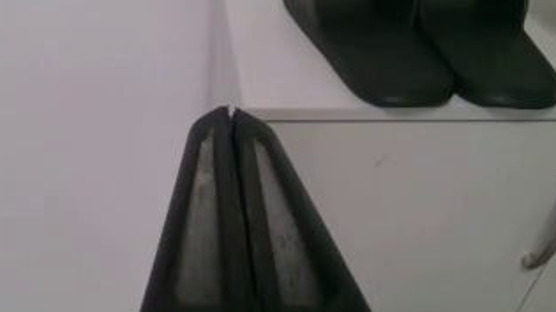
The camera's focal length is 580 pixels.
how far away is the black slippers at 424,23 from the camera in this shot About 411 mm
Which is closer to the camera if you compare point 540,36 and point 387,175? Point 387,175
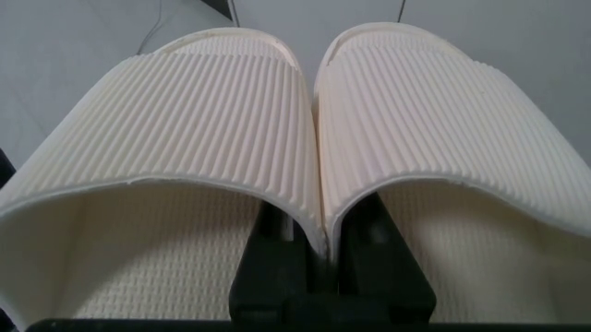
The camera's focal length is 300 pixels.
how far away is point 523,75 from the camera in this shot About 391 mm
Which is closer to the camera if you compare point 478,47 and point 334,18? Point 478,47
